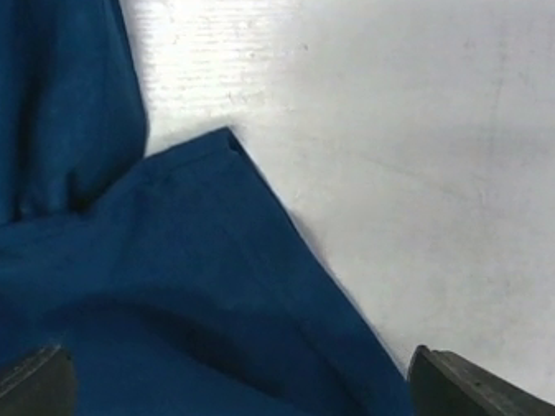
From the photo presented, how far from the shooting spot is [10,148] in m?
0.219

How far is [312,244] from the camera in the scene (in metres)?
0.268

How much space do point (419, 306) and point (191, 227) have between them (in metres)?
0.101

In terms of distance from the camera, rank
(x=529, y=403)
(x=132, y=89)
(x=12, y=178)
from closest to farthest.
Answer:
(x=529, y=403) < (x=12, y=178) < (x=132, y=89)

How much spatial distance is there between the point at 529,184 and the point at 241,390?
0.453ft

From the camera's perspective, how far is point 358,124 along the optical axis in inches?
10.13

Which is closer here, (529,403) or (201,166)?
(529,403)

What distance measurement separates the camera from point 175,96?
0.841 feet

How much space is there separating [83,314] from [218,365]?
60 millimetres

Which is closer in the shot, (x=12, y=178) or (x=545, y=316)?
(x=12, y=178)

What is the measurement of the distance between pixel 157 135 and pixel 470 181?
125 millimetres

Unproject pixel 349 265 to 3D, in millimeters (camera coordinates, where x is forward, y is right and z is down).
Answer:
(270, 30, 24)

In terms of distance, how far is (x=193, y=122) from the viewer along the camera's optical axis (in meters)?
0.259

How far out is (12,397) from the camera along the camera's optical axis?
10.8cm

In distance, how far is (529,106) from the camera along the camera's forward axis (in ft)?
0.835

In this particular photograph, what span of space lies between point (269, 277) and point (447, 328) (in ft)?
0.260

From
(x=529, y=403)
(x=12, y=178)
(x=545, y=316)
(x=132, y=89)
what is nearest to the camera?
(x=529, y=403)

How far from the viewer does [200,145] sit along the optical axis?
0.823 ft

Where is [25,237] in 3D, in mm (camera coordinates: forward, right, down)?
(230, -91, 11)

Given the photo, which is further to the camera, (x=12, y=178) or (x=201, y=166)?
(x=201, y=166)

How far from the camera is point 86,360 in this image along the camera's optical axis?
236 mm

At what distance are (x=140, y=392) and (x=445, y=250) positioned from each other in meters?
0.134

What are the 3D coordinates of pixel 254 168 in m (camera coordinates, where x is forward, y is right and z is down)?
(0.260, -0.009, -0.015)
